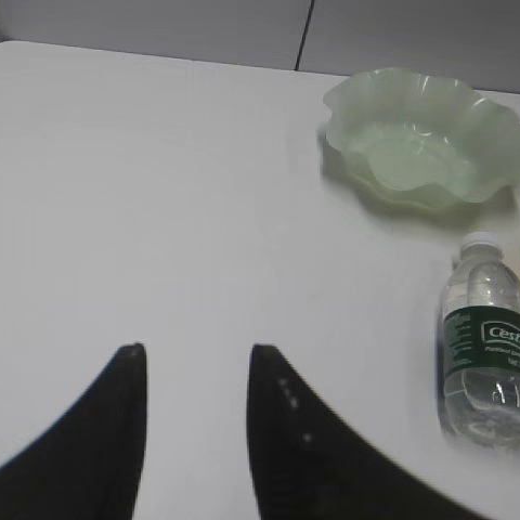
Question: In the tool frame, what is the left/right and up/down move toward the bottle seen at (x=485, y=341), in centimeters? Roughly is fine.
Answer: right: 20 cm and down: 12 cm

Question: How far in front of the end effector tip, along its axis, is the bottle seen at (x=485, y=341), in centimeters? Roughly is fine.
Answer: roughly 22 cm

